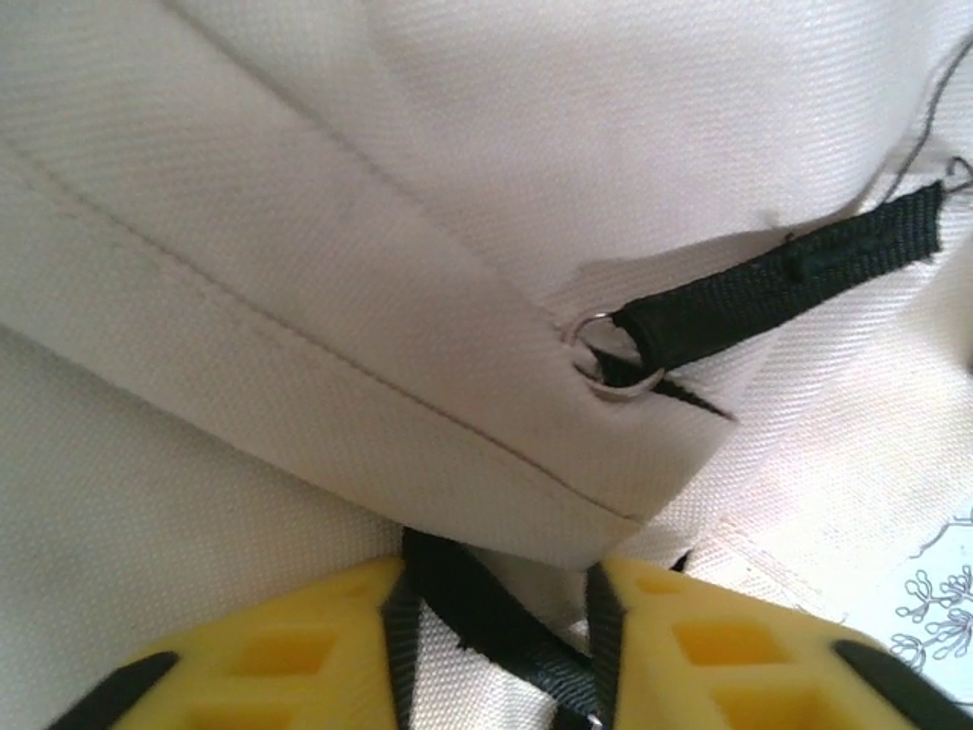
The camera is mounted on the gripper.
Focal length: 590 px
Which gripper-frame move puts the fingers right at the strap at <525, 662>? Answer in a sentence.
The strap at <525, 662> is 0.1 inches right, 0.6 inches down and 0.1 inches back.

